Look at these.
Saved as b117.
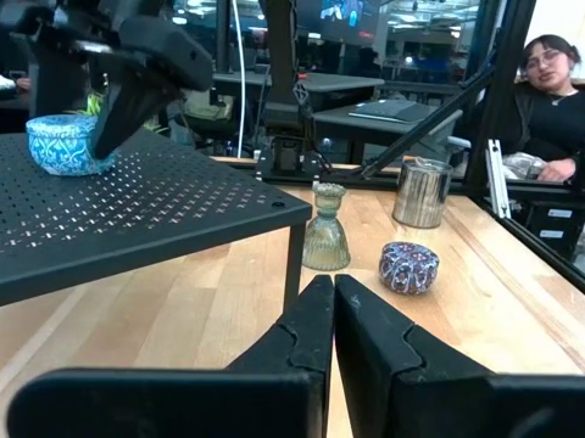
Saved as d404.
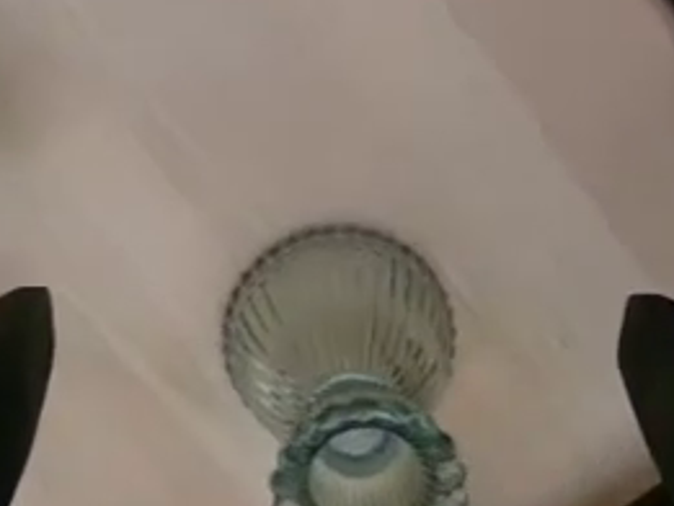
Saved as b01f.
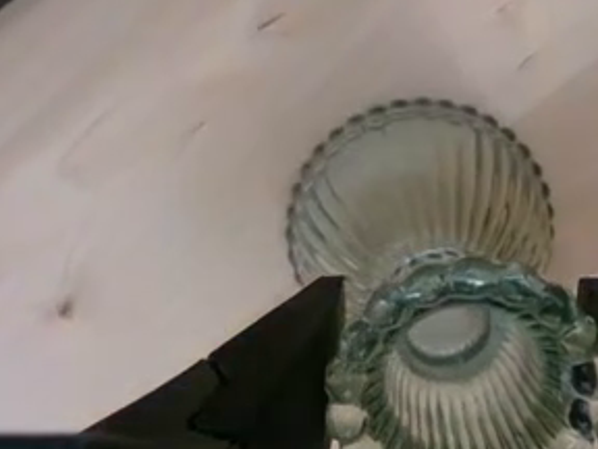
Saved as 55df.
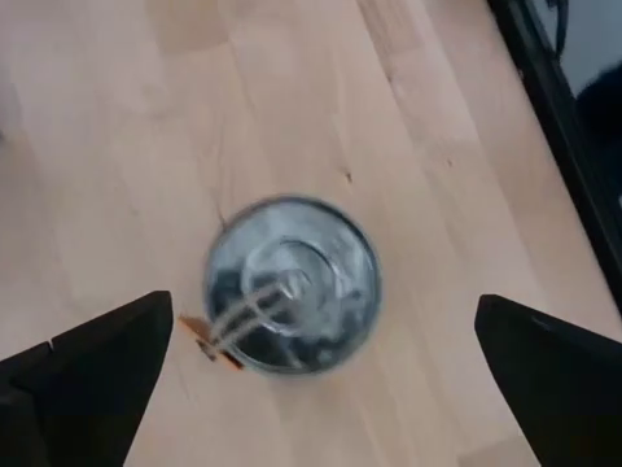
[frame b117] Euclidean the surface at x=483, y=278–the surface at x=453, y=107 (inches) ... 14.8
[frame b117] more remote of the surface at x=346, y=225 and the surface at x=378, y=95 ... surface at x=378, y=95
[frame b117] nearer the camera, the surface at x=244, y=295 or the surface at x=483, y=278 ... surface at x=244, y=295
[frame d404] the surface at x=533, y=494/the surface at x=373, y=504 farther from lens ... surface at x=533, y=494
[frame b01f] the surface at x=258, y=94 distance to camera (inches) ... 6.6
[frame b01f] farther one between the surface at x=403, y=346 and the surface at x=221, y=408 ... surface at x=403, y=346
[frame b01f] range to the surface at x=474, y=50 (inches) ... 6.3
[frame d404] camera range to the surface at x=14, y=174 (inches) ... 9.4
